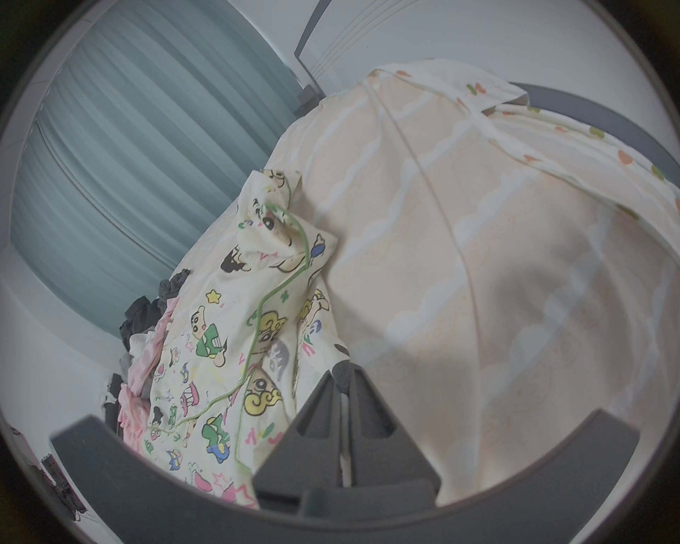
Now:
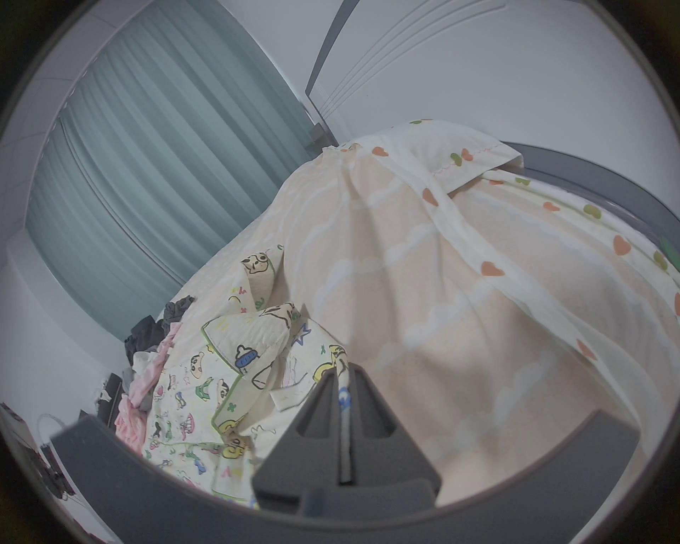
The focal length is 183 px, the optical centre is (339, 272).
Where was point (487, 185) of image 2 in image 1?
[501, 115]
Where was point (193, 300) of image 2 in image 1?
[190, 272]
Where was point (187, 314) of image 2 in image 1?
[184, 287]
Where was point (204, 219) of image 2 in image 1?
[192, 196]
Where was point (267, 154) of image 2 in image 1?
[255, 122]
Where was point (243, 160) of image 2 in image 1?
[229, 130]
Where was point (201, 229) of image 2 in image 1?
[190, 207]
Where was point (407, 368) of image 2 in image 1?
[500, 228]
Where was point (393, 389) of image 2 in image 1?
[495, 250]
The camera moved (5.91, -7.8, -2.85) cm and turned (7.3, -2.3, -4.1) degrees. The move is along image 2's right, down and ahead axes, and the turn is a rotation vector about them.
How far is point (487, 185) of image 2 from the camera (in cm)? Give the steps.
In image 1: (501, 115)
Lens distortion: too large to triangulate
Depth by eye ~ 21.9 cm
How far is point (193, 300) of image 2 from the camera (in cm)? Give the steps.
In image 1: (190, 272)
Lens distortion: too large to triangulate
Depth by eye ~ 64.3 cm
